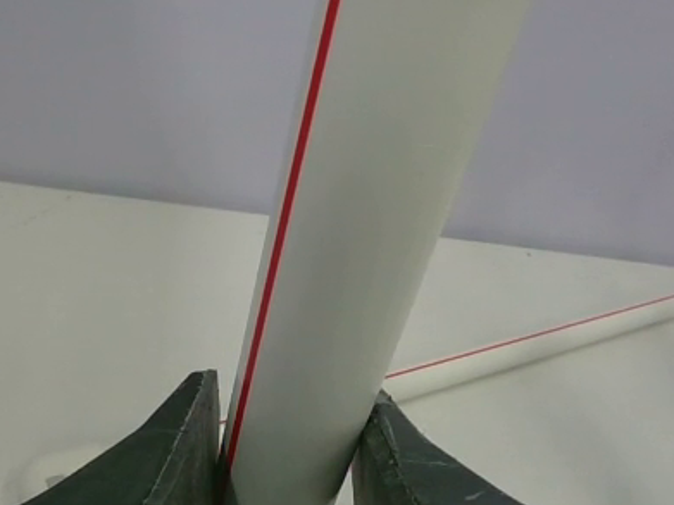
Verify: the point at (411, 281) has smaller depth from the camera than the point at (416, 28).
no

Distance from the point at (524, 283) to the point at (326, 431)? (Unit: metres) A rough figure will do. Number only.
0.63

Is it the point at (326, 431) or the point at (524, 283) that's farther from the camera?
point at (524, 283)

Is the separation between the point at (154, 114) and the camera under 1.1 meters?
yes

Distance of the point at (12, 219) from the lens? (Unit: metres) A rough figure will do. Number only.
0.60

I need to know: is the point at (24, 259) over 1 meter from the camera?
no

